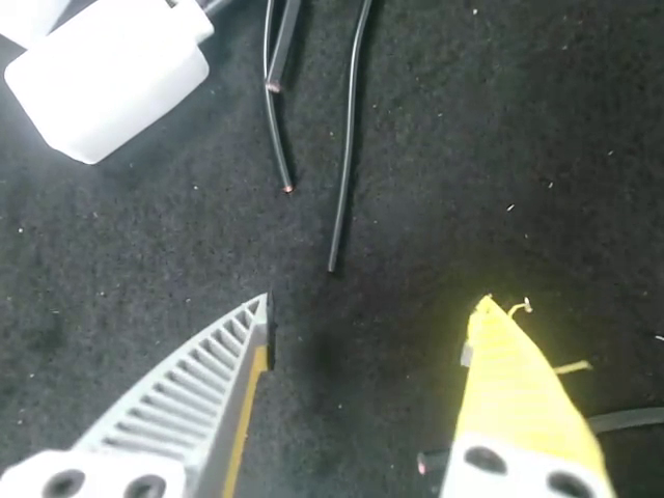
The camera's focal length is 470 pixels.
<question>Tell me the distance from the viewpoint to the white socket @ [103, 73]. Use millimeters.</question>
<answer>It's 127 millimeters away.</answer>
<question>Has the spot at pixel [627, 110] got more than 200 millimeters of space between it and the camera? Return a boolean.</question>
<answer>False</answer>
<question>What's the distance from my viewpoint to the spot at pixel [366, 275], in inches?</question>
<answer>Depth: 5.6 inches.</answer>
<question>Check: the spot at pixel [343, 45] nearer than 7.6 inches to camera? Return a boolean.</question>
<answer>True</answer>
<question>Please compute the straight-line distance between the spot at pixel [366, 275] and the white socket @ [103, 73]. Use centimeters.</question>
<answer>The distance is about 9.2 centimeters.</answer>
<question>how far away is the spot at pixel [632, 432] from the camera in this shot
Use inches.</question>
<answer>Roughly 5.2 inches from the viewpoint.</answer>
